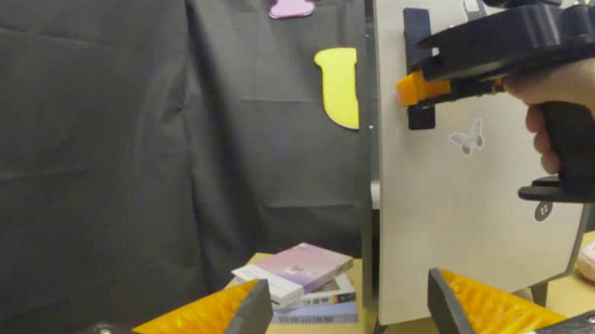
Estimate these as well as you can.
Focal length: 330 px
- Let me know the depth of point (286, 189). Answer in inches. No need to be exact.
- It's 44 inches away.
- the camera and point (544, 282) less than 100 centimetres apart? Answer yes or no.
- Yes
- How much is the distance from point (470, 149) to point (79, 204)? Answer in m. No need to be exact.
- 0.96 metres
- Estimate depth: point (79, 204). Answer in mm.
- Maybe 791 millimetres.
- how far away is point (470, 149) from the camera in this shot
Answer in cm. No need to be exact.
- Roughly 37 centimetres.
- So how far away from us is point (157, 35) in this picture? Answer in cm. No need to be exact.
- Looks like 99 centimetres.
